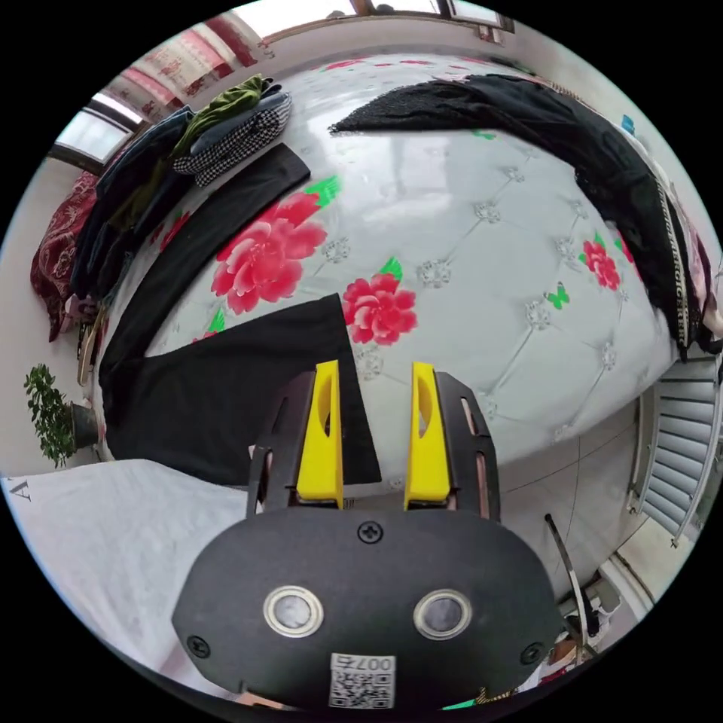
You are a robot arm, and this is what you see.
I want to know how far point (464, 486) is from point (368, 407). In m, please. ~0.131 meters
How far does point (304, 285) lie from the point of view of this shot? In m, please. ~0.214 meters
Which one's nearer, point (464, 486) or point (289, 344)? point (464, 486)
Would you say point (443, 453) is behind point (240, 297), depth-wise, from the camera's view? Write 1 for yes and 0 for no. 0
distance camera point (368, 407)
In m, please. ~0.187 meters
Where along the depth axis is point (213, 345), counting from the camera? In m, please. ~0.243 meters
